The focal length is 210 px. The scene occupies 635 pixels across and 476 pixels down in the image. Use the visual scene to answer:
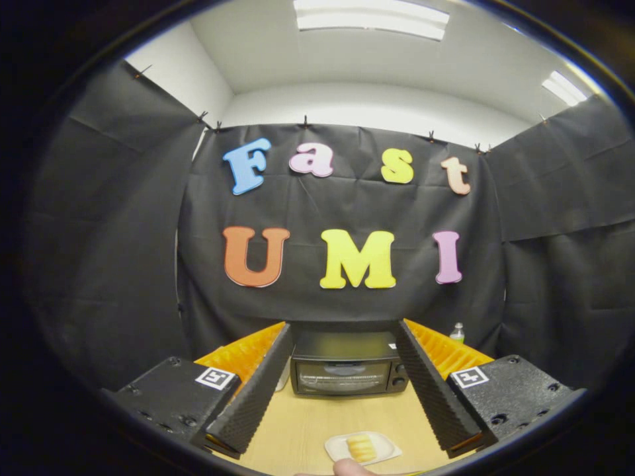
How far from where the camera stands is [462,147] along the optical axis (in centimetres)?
112.5

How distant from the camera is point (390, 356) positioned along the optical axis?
0.46 metres

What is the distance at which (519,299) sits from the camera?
736 millimetres

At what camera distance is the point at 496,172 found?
1.01 metres

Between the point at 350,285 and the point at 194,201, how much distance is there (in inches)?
34.95

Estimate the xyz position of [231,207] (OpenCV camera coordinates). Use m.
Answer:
(-0.423, -0.167, 0.975)

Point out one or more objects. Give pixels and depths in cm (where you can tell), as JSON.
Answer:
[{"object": "black boxy toaster oven", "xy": [348, 373], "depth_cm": 44.7}, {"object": "small white rectangular plate", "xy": [338, 448]}]

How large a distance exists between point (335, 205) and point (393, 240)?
1.117 ft

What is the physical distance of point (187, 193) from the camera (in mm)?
909

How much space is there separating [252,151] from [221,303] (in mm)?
906

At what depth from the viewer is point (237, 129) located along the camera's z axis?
1.07 meters

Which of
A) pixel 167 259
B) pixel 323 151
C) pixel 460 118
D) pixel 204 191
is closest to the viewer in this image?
pixel 167 259

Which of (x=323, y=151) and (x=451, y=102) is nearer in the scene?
(x=323, y=151)

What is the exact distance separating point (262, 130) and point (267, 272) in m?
0.93

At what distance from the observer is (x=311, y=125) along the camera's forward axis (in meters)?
1.12

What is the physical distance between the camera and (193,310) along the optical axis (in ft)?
2.77

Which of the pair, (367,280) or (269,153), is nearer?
(367,280)

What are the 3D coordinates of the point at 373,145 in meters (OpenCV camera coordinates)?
(0.310, -0.629, 1.106)
